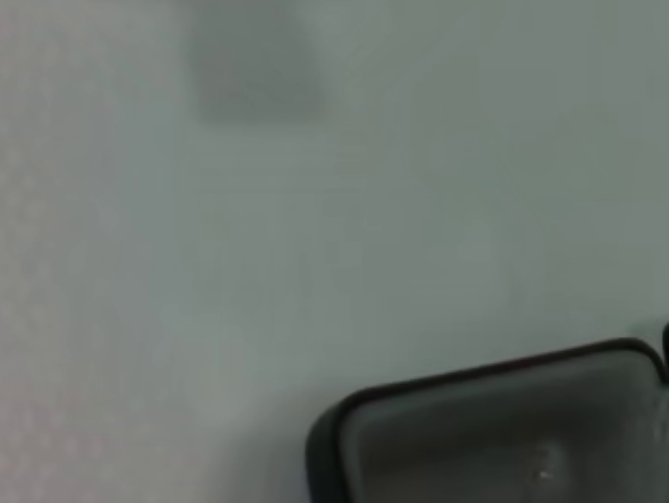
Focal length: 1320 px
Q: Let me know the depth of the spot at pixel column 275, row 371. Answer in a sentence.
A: The distance from the camera to the spot at pixel column 275, row 371 is 218 mm.
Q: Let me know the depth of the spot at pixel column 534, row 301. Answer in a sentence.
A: The distance from the camera to the spot at pixel column 534, row 301 is 238 mm.
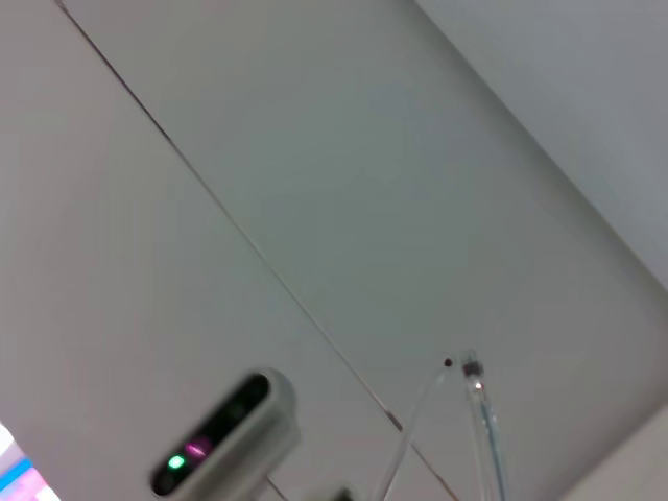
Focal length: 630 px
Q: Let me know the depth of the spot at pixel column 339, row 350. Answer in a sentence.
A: The distance from the camera to the spot at pixel column 339, row 350 is 743 mm.
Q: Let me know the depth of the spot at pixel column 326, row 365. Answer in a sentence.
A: The distance from the camera to the spot at pixel column 326, row 365 is 741 mm.
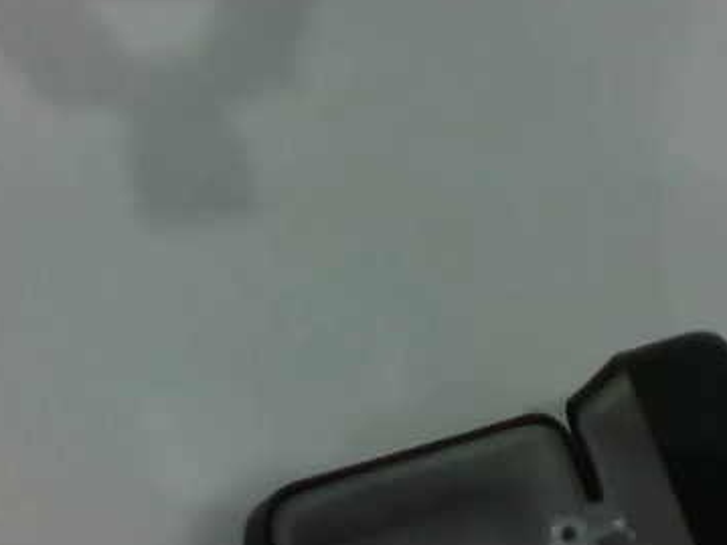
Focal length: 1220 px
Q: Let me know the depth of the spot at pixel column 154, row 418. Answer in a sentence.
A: The distance from the camera to the spot at pixel column 154, row 418 is 214 mm.
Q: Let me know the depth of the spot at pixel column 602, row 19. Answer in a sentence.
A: The distance from the camera to the spot at pixel column 602, row 19 is 290 mm.
